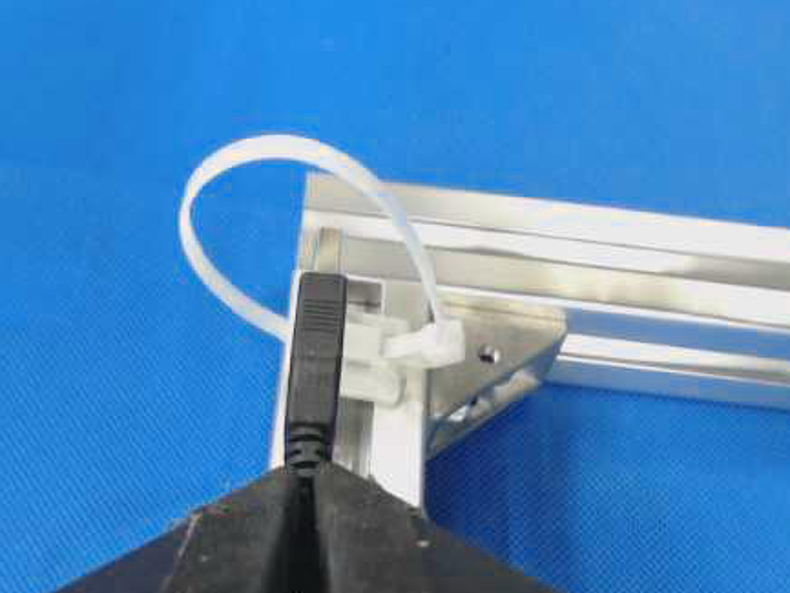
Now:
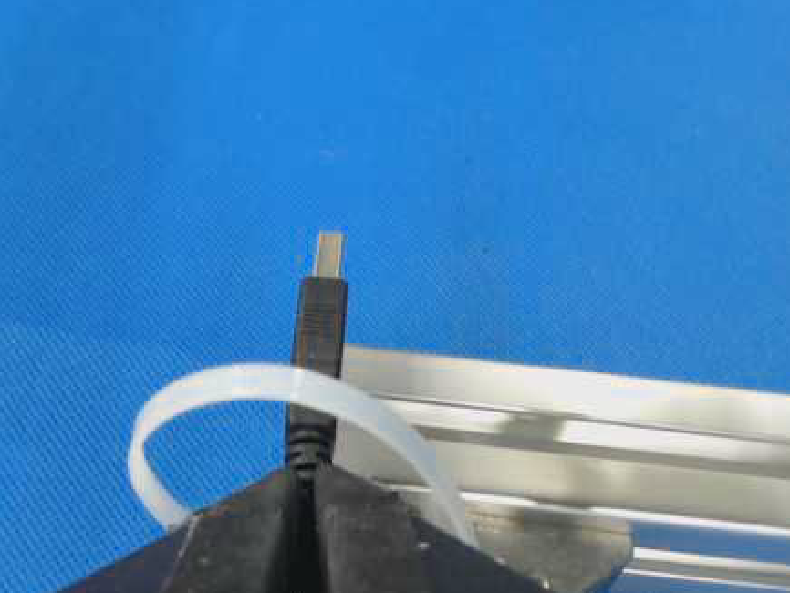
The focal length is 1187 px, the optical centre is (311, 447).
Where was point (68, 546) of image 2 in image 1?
[118, 341]
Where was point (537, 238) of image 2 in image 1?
[505, 112]
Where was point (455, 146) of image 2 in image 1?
[438, 38]
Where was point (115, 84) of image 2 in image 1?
out of view
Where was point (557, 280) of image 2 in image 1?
[521, 146]
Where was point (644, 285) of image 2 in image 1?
[594, 151]
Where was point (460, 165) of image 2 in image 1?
[442, 53]
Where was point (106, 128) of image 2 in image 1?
[142, 19]
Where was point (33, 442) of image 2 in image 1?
[88, 263]
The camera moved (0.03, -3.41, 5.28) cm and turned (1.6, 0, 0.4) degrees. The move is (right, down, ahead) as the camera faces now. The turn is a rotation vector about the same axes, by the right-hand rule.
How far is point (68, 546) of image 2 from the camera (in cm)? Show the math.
In image 1: (118, 341)
Lens distortion: small
Without the rotation = (118, 341) rotated by (-1.6, 0, -0.4) degrees = (118, 376)
Disparity in y = 376 - 546 = -170 px
Pixels from centre = 376 - 447 = -71 px
Depth = (focal length · move down - pixels from centre · move ahead) / disparity = (1187 · (-3.41) - (-71) · 5.28) / (-170) = (-4047.67 - (-374.88)) / (-170) = -3672.79 / (-170) = 21.6 cm
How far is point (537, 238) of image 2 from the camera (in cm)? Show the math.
In image 1: (505, 112)
Lens distortion: small
Without the rotation = (505, 112) rotated by (-1.6, 0, -0.4) degrees = (501, 146)
Disparity in y = 146 - 238 = -92 px
Pixels from centre = 146 - 447 = -301 px
Depth = (focal length · move down - pixels from centre · move ahead) / disparity = (1187 · (-3.41) - (-301) · 5.28) / (-92) = (-4047.67 - (-1589.28)) / (-92) = -2458.39 / (-92) = 26.7 cm
